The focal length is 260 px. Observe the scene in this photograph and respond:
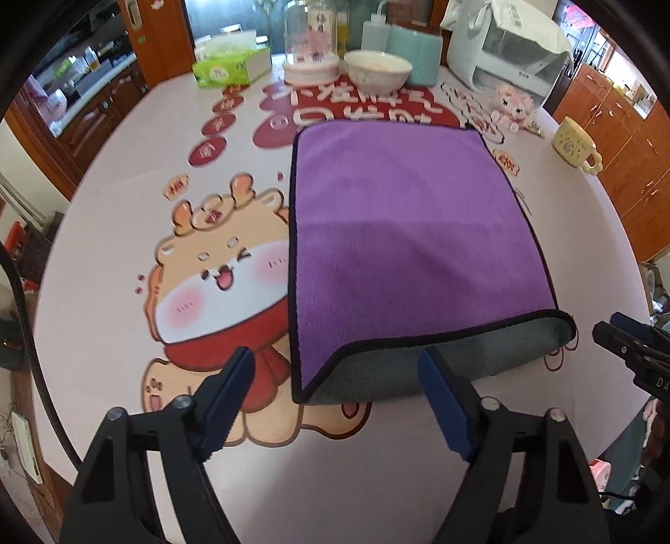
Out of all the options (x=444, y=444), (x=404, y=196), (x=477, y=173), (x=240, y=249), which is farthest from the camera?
(x=477, y=173)

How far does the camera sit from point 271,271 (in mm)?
224

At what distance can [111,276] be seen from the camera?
217 millimetres

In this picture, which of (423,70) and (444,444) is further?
(423,70)

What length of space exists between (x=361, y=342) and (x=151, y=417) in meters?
0.149

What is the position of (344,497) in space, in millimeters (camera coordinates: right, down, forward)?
(9, 174, 156)

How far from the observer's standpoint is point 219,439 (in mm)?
70

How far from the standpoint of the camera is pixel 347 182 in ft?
0.847

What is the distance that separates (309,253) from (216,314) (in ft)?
0.324

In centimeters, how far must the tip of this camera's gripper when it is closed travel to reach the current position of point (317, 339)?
7.0

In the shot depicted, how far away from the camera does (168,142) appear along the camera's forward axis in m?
0.301

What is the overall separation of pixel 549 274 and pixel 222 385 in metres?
0.338

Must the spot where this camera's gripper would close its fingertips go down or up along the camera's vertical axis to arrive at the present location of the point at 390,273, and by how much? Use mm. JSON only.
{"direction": "up", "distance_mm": 43}

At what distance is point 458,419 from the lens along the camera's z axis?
7.0cm

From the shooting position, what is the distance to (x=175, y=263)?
22.5cm

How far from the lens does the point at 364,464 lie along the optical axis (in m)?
0.167

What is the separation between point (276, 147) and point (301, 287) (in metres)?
0.193

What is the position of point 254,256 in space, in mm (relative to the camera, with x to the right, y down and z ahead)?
(-73, -25, 229)

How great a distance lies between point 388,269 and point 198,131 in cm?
34.9

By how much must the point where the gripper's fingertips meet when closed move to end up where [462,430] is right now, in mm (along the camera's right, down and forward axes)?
(42, 12, -65)

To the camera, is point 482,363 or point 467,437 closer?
point 467,437

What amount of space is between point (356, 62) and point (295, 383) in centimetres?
43.6

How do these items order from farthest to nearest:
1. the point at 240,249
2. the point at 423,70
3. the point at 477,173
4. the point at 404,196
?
the point at 423,70 → the point at 477,173 → the point at 404,196 → the point at 240,249

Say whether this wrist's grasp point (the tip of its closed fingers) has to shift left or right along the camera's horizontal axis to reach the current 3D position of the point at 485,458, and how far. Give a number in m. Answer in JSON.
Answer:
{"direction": "right", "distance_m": 0.041}

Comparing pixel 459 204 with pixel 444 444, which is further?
pixel 459 204

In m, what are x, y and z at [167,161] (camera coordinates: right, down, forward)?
(-0.238, -0.175, 0.283)

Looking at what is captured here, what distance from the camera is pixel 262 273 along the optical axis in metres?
0.223
